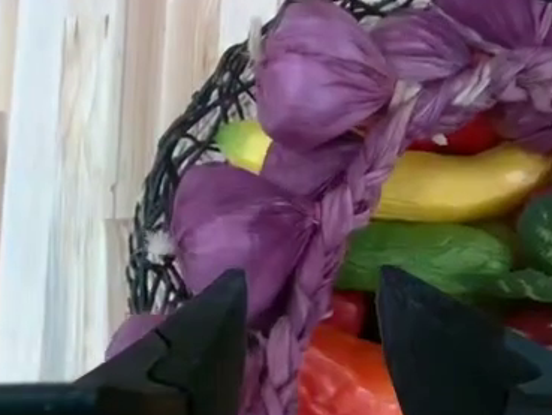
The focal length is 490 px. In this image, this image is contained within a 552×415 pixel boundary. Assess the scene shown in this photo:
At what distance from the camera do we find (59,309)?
0.379m

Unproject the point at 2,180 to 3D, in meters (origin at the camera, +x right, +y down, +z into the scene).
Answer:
(-0.226, -0.022, 0.393)

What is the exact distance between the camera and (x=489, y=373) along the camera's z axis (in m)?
0.062

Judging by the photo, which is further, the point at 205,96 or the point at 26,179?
the point at 26,179

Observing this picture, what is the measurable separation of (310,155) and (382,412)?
0.406 ft

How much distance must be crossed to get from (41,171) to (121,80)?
99mm

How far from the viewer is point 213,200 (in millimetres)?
182

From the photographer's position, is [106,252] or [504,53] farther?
[106,252]

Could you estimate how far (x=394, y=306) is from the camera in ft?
0.305

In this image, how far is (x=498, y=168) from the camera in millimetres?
225

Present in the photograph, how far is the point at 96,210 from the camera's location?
378mm

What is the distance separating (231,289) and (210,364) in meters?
0.025

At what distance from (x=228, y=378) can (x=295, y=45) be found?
136 millimetres

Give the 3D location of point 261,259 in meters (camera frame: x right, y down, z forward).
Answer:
(-0.005, 0.018, 0.169)

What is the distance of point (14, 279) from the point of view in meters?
0.386

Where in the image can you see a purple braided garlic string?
(382, 111)

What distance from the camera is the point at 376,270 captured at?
0.236 metres
